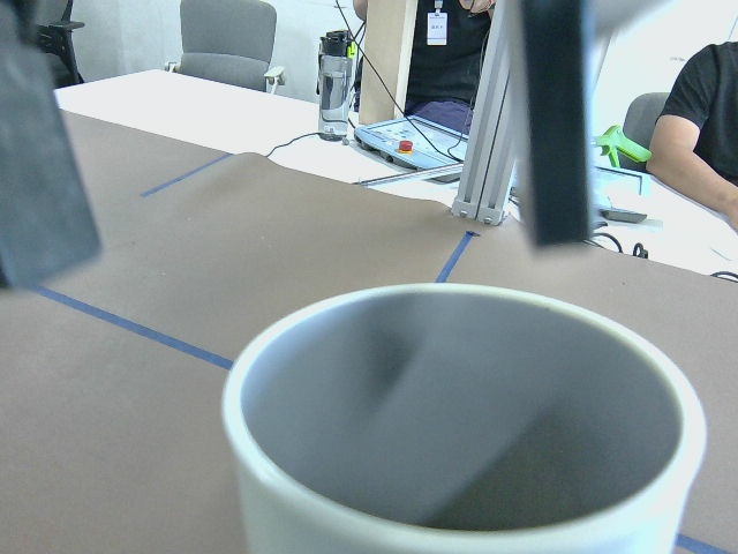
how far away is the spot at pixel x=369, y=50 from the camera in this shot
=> Roughly 124.7 centimeters from the viewpoint.
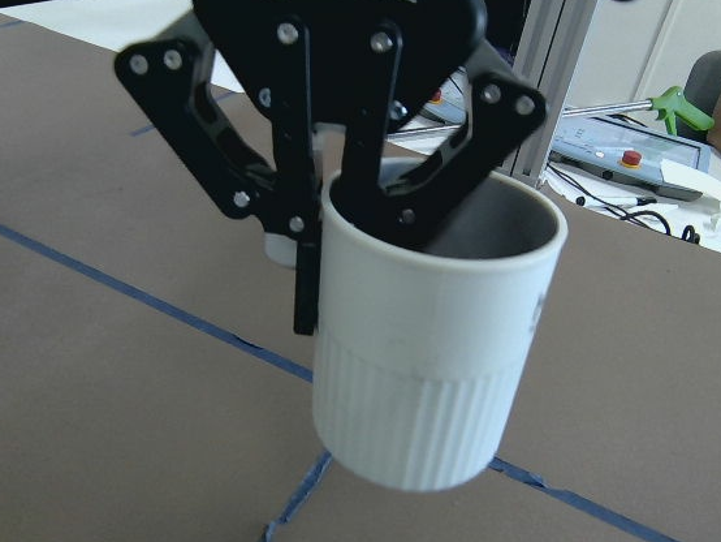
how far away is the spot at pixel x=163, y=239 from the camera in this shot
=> Roughly 52.9 centimeters from the viewpoint.
